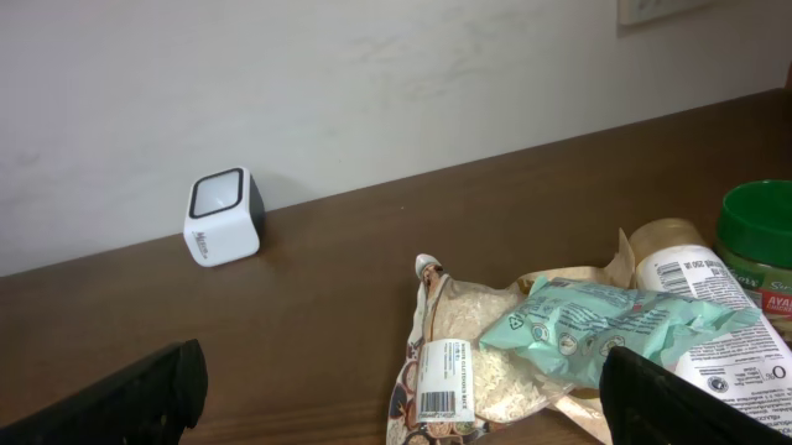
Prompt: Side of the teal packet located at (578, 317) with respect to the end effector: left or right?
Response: right

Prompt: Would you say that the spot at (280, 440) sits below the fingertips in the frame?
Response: Yep.

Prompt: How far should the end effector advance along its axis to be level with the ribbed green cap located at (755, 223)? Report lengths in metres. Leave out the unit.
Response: 0.15

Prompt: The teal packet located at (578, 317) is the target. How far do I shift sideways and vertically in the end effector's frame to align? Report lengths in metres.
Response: 0.10 right; 0.07 down

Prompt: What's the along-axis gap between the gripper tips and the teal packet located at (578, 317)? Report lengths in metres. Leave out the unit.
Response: 0.11

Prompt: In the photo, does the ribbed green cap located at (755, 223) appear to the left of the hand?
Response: Nope.

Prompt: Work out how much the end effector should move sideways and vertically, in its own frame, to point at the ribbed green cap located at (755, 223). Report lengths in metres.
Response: 0.22 right; 0.03 down

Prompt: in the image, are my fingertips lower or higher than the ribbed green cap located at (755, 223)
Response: Lower.

